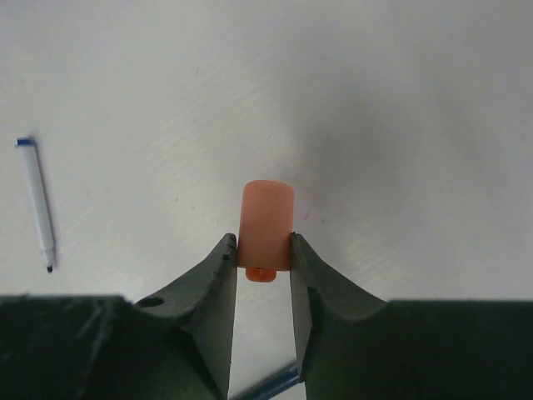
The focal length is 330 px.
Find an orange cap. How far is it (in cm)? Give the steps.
Location: (267, 212)
Opposite edges: (262, 280), (268, 181)
Apparent size = sqrt((268 - 262)^2 + (280 - 181)^2) = 99 px
True size ≈ 4.4 cm
Depth = focal length * true size / apparent size = 330 * 4.4 / 99 = 14.7 cm
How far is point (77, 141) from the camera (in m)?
0.20
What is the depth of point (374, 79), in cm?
16.9
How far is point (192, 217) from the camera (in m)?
0.20
